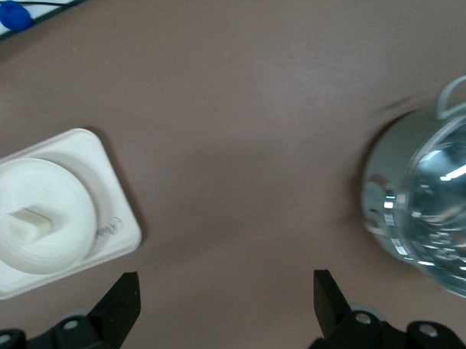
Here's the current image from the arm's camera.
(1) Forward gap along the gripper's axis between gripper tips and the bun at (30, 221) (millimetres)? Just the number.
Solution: 292
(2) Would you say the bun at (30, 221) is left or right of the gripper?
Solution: left
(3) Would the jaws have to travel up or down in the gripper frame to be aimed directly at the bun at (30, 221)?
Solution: down
